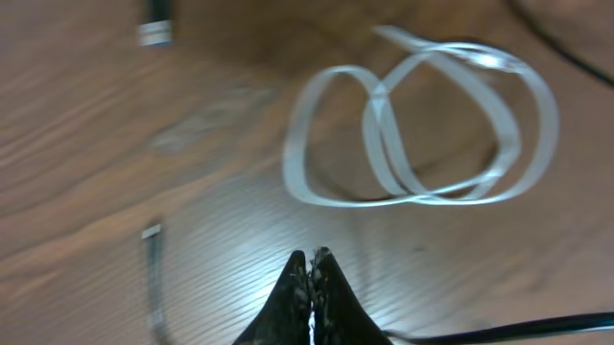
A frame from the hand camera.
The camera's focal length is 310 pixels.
Operator: What's the camera depth reading for the spot at pixel (147, 130)? I need it in centimeters. Use a full sentence.
Robot: The picture puts the spot at pixel (147, 130) at a depth of 19.9 cm.
Operator: Give the depth of the spot at pixel (346, 28) relative to the camera. I need it in centimeters. Use a full sentence.
Robot: The camera is separated from the spot at pixel (346, 28) by 19.5 cm.
Operator: Less than 30 cm between the lens and the spot at pixel (82, 236)?
Robot: yes
Operator: How far away from the viewer does the spot at pixel (518, 289) sit? I need it in centimeters. Use a full sentence.
Robot: The z-distance from the camera to the spot at pixel (518, 289) is 23.6 cm.
Operator: Where along the depth axis is the spot at pixel (433, 182), counting from the camera? I need it in centimeters. Use a full sentence.
Robot: Seen from the camera, the spot at pixel (433, 182) lies at a depth of 21.6 cm.
Operator: Could you estimate how far the spot at pixel (494, 82) is from the camera? I need it in centimeters. Use a full sentence.
Robot: In camera coordinates, the spot at pixel (494, 82) has a depth of 20.7 cm.
Operator: How far is it from the spot at pixel (346, 28) over to the spot at pixel (433, 182)? I need it in centimeters. Use a full sentence.
Robot: Measured point to point, the spot at pixel (346, 28) and the spot at pixel (433, 182) are 11.8 cm apart.
Operator: Estimate the distance from the camera to the spot at pixel (309, 97). I need it in centimeters. Use a full sentence.
Robot: Along the camera's viewing axis, the spot at pixel (309, 97) is 20.1 cm out.
